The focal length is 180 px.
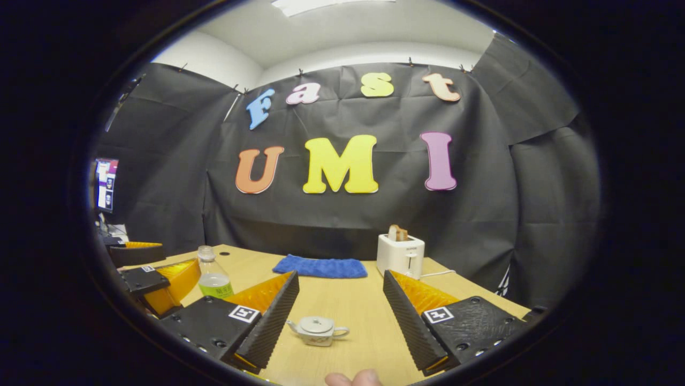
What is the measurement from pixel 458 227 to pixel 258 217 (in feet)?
3.215

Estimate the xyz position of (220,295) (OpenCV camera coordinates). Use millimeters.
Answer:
(-199, 178, 171)

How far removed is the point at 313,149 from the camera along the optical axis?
81.9 centimetres

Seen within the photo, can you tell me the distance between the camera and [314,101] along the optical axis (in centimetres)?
87.1

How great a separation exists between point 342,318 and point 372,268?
1.201 ft

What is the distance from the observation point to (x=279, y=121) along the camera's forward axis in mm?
895

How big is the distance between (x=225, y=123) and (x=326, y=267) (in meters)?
1.343

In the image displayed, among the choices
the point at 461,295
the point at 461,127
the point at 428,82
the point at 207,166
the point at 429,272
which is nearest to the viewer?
the point at 461,295

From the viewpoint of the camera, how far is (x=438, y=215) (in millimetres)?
667

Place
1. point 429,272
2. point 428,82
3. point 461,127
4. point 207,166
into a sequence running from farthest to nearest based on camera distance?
point 207,166, point 428,82, point 461,127, point 429,272

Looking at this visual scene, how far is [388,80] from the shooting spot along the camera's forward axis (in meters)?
0.787

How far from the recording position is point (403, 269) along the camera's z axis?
472mm

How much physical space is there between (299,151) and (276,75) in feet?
3.464

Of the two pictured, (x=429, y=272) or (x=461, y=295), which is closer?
(x=461, y=295)

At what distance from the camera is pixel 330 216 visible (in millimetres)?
757

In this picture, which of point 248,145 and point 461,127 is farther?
point 248,145

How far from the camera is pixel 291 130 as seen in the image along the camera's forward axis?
86.7 cm

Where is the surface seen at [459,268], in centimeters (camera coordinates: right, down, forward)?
(54.3, 38.2, 60.2)

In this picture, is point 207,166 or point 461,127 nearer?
point 461,127

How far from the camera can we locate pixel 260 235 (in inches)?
31.20

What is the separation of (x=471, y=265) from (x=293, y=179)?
998 millimetres

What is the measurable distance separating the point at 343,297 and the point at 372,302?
0.084m

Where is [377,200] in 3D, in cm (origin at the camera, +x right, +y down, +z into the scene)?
(14.2, 1.3, 72.7)
